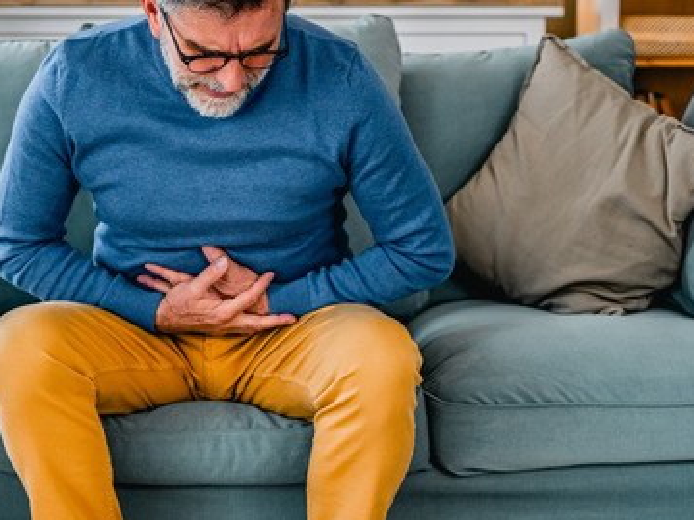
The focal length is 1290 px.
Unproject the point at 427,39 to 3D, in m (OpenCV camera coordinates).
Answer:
(0.26, -0.72, 4.24)

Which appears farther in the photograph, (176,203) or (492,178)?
(492,178)

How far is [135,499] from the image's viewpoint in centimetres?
169

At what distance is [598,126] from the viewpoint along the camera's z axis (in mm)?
2180

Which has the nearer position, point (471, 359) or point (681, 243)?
point (471, 359)

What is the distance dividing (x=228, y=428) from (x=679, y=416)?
60 centimetres

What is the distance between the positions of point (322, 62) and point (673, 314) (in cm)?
72

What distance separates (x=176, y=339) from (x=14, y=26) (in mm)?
2642

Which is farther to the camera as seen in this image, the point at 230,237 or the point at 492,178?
the point at 492,178

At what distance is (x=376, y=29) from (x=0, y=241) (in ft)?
2.66

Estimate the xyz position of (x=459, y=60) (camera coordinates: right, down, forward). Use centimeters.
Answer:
(20, -36, 235)

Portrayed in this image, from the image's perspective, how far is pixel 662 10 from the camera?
15.6 feet

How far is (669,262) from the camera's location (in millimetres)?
2111

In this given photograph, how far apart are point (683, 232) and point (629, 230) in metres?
0.10

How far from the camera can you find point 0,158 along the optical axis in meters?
2.15

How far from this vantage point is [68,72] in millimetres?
1744

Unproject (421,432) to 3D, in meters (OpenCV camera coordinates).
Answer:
(0.10, 0.23, 1.70)

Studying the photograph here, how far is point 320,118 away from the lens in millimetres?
1737

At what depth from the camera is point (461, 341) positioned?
187cm

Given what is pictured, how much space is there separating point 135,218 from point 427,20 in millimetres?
2635

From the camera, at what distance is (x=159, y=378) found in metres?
1.72
